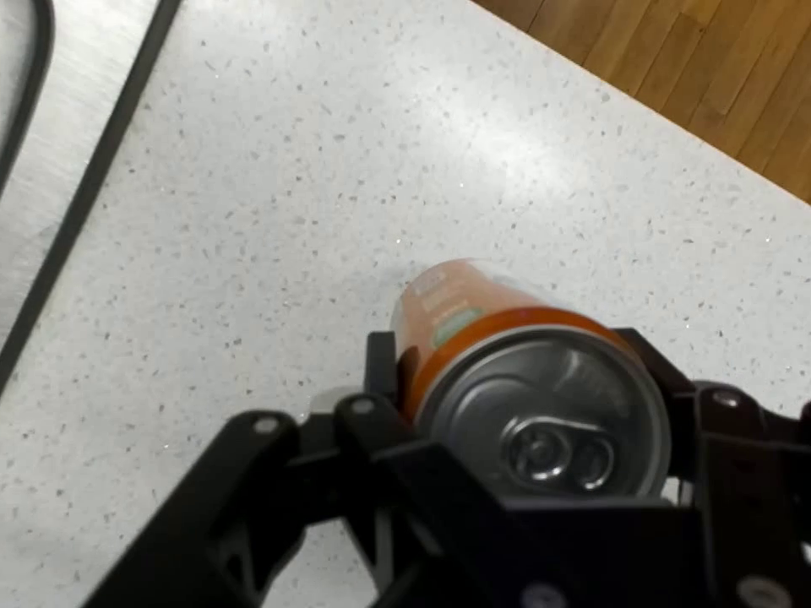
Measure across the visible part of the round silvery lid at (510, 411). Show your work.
Physical size ≈ 5.3 cm
Edges: (421, 411), (665, 411)
Apparent size = 665 − 421 = 244 px
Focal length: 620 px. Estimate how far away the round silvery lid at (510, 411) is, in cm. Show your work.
Depth = focal length × physical size / apparent size = 620 × 5.3 / 244 = 13.5 cm
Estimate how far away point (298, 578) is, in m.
0.282
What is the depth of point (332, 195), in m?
0.262
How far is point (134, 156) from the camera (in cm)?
25.1
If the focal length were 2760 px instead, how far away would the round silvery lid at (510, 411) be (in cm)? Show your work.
Depth = focal length × physical size / apparent size = 2760 × 5.3 / 244 = 60.0 cm
